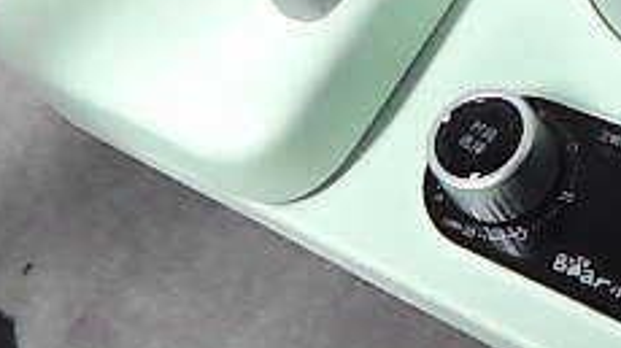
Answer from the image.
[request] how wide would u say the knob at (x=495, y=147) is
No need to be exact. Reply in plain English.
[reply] In reality, the knob at (x=495, y=147) is 0.03 meters wide.
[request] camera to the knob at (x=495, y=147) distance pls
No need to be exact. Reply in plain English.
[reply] From the viewpoint of this photo, the knob at (x=495, y=147) is 0.33 meters away.
